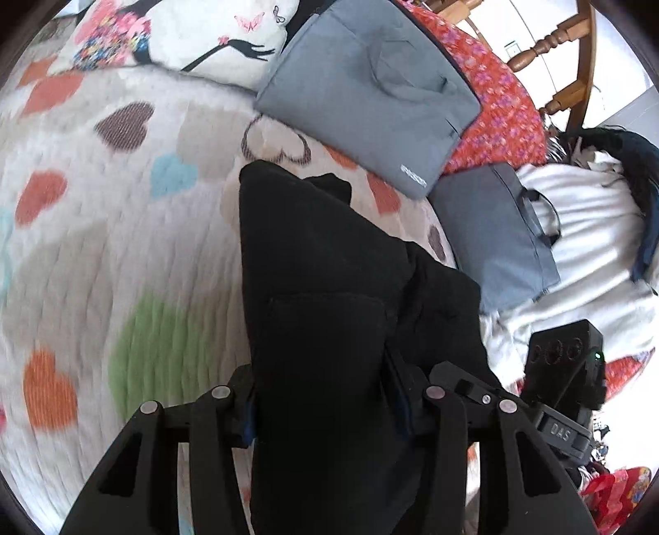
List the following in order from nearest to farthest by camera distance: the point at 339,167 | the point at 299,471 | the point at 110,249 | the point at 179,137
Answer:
the point at 299,471 < the point at 110,249 < the point at 179,137 < the point at 339,167

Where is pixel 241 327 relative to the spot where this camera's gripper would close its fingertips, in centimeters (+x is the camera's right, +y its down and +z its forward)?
(-7.0, 0.6, 6.4)

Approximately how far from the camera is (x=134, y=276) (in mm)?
155

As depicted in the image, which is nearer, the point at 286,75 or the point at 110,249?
the point at 110,249

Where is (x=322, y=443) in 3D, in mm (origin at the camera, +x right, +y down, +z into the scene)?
(-2, 64, 83)

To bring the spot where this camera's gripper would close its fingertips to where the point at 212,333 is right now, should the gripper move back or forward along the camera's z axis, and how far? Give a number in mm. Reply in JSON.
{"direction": "forward", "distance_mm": 48}

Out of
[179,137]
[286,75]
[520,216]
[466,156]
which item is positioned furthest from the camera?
[466,156]

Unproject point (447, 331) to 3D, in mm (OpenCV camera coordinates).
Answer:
(76, 34, 146)

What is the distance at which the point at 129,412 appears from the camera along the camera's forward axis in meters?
0.114

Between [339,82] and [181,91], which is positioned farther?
[339,82]

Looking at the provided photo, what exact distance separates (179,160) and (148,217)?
0.250 ft

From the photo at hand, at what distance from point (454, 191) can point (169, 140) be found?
0.586 meters

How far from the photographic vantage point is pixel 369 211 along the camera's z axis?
0.367 meters

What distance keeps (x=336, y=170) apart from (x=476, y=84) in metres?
0.370

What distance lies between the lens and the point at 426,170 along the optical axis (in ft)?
1.463

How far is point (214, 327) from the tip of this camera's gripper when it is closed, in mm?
102

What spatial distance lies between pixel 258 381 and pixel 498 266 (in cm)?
55.5

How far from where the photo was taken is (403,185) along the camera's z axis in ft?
1.475

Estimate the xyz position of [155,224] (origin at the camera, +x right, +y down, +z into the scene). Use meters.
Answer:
(-0.149, -0.045, 0.179)

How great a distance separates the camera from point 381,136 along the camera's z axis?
376mm

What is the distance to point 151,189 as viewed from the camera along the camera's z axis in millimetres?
185

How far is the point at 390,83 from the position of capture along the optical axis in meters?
0.307

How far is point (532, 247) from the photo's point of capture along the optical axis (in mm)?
442

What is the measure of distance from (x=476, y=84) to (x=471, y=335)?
50.6 centimetres

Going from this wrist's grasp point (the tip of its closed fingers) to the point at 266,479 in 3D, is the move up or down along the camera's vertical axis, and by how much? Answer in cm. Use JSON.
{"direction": "down", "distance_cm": 4.3}

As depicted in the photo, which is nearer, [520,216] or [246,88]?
[246,88]

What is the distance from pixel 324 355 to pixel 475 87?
1.873 feet
